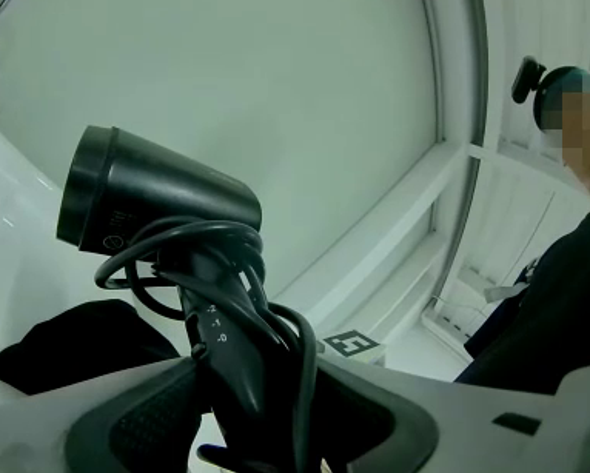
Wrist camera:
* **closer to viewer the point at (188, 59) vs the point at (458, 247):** The point at (188, 59)
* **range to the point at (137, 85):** 41.0 cm
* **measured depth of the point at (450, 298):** 305.0 cm
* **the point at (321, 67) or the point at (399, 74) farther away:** The point at (399, 74)
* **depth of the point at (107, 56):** 33.3 cm
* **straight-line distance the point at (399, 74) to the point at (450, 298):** 311.8 cm
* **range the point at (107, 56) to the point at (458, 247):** 297.4 cm
